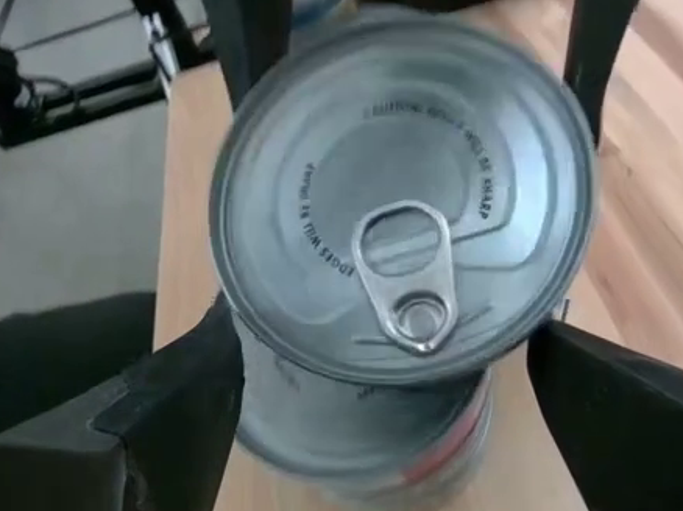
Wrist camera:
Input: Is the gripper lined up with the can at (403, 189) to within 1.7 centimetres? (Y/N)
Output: N.
